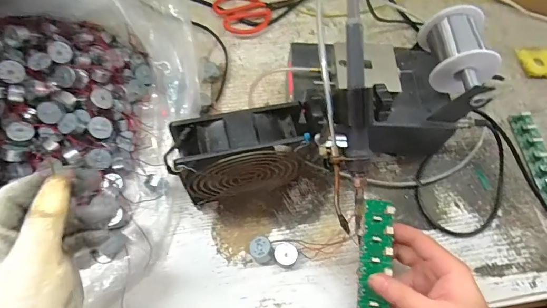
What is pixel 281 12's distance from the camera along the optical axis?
1.679 feet

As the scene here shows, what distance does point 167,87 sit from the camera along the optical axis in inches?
15.64

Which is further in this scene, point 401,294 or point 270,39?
point 270,39

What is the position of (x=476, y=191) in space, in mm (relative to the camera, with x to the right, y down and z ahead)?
(245, 45, 411)

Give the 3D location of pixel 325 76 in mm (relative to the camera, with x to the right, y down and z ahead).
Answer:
(44, -66, 288)

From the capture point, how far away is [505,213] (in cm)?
39.8

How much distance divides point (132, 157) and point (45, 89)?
0.12m

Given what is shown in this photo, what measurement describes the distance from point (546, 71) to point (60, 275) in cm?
62.6

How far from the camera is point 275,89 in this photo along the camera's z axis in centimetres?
45.8

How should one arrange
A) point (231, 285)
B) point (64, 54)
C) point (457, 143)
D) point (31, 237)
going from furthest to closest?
point (457, 143)
point (64, 54)
point (231, 285)
point (31, 237)

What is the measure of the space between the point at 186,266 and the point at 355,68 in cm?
25.4

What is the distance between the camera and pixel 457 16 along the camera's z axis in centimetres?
36.1

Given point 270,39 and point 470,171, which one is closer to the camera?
point 470,171

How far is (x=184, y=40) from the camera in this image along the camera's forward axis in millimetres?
408

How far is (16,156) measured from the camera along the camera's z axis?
1.171 feet

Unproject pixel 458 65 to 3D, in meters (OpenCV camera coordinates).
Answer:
(0.184, -0.088, 0.340)

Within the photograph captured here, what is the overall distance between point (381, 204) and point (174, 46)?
0.965ft

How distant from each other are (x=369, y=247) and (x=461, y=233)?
0.13 m

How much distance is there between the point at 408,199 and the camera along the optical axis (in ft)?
1.32

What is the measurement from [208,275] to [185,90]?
20.8cm

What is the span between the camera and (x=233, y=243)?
368 mm

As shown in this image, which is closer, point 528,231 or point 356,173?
point 356,173

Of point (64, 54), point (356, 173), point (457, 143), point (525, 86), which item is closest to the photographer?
point (356, 173)
